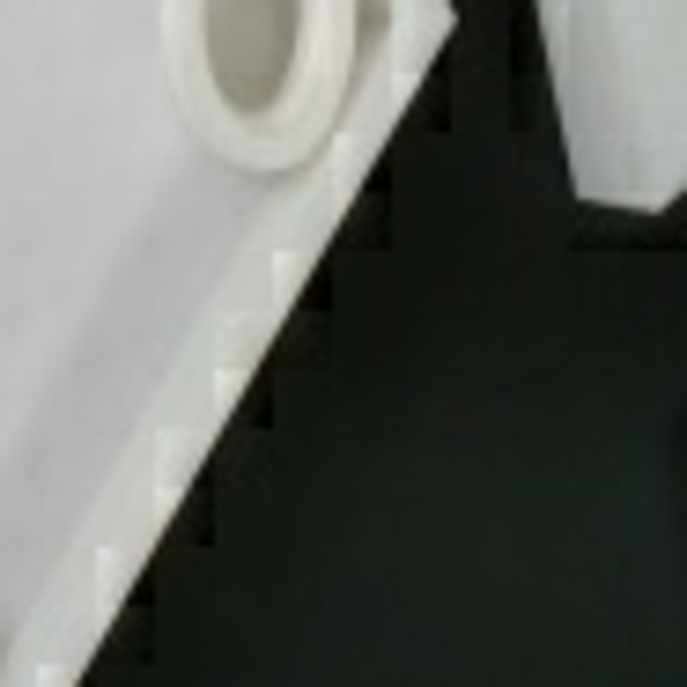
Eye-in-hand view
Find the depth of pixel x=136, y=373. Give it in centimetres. 23.6cm
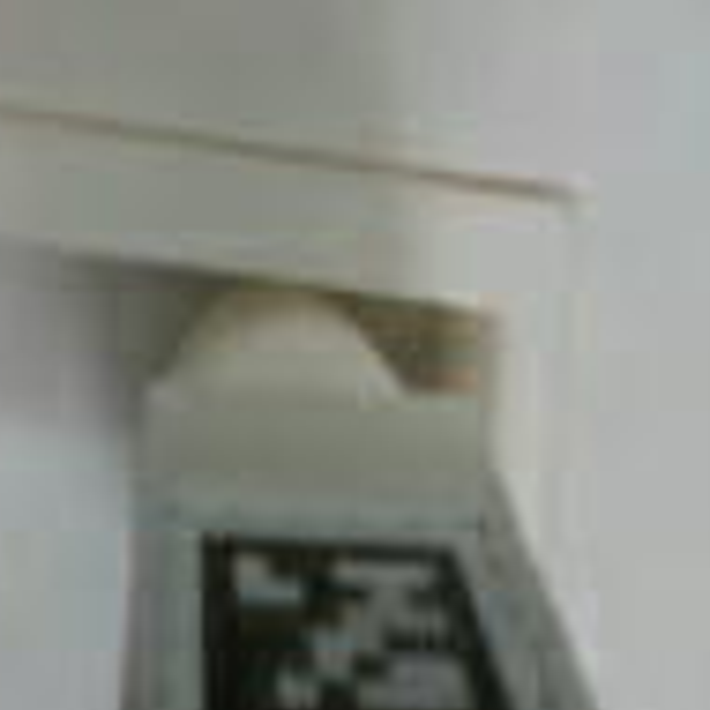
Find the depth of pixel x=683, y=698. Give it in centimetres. 13.1cm
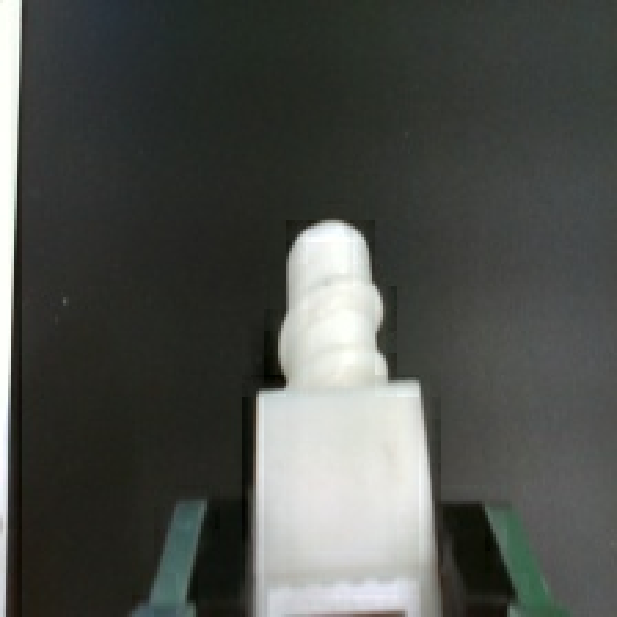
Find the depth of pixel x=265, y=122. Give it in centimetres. 14.8cm
